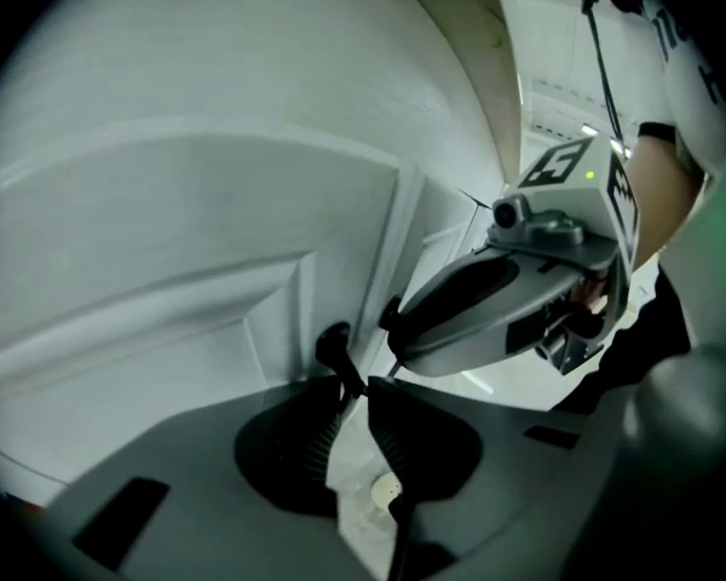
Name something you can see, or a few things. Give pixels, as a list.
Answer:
- cabinet door (217, 258)
- small dark knob (334, 343)

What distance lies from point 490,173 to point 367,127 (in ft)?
0.987

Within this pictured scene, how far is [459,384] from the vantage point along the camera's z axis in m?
0.695

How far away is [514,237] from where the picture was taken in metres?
0.109

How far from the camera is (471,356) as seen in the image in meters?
0.080

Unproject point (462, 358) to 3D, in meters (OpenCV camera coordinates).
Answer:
(0.050, 0.034, 0.082)

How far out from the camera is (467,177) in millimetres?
177

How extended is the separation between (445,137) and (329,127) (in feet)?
0.349

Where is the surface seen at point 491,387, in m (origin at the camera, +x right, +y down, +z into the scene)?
(0.608, 0.460, 0.701)

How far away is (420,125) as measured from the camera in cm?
8.6

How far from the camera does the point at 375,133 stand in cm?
7.2

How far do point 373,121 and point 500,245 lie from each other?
4.84 inches

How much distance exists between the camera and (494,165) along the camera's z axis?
233 millimetres

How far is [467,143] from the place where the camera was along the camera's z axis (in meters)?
0.135
